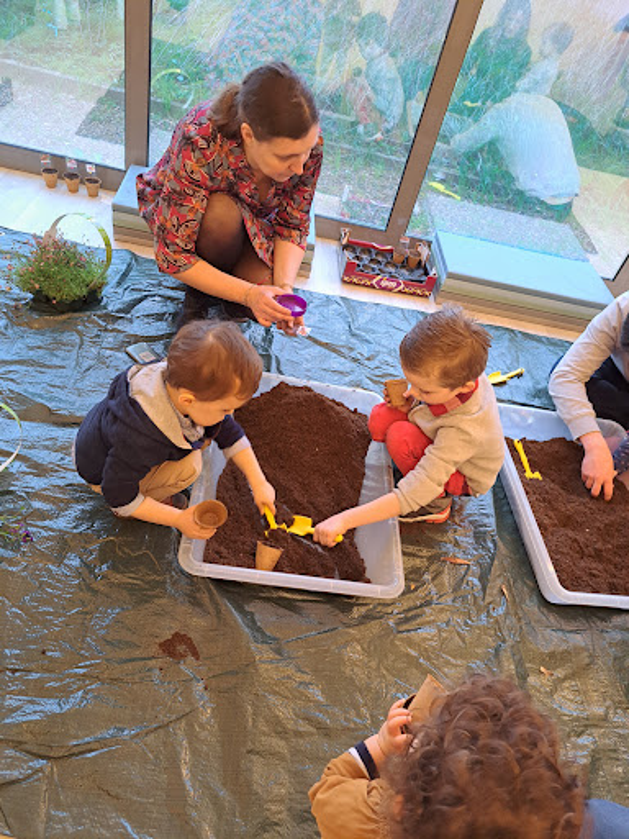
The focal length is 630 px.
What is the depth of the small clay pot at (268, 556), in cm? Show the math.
Endpoints: (263, 542), (263, 571)
Real size ≈ 6.8 cm
Size in the image = 571 - 542 = 29 px
Depth = focal length * real size / size in the image = 630 * 6.8 / 29 = 147.7 cm
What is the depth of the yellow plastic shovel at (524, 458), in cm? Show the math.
Endpoints: (514, 439), (538, 480)
Real size ≈ 14.6 cm
Size in the image = sqrt((538 - 514)^2 + (480 - 439)^2) = 48 px
Depth = focal length * real size / size in the image = 630 * 14.6 / 48 = 191.6 cm
